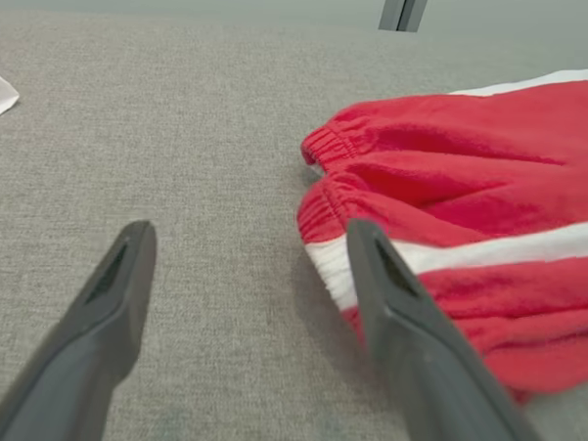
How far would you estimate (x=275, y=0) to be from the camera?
0.625 metres

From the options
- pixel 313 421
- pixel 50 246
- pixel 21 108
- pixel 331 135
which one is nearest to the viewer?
pixel 313 421

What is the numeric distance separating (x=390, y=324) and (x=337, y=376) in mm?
91

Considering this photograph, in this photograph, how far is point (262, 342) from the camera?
16.9 centimetres

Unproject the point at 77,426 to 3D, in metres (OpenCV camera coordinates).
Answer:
(-0.029, 0.027, 0.065)

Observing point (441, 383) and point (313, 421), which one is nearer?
point (441, 383)

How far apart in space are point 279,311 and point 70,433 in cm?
11.7

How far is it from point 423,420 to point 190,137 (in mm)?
193

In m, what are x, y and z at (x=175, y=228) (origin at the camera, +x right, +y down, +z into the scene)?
(-0.048, 0.003, 0.195)

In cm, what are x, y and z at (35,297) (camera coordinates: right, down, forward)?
(-9.0, 2.7, 16.6)

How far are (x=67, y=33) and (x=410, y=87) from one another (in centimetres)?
23.9

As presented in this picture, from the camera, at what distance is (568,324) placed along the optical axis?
0.164 metres

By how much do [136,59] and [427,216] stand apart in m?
0.220

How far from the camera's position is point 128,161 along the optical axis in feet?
0.718

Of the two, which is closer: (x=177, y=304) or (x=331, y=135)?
(x=177, y=304)

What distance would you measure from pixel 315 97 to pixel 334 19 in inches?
16.99

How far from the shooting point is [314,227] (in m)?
0.169

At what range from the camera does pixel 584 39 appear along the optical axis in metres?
0.733

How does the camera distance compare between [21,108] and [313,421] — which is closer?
[313,421]

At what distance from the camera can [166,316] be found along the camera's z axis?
169 mm

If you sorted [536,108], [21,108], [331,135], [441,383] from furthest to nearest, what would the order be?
[536,108], [21,108], [331,135], [441,383]

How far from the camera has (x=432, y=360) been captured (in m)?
0.074

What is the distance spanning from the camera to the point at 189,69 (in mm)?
294
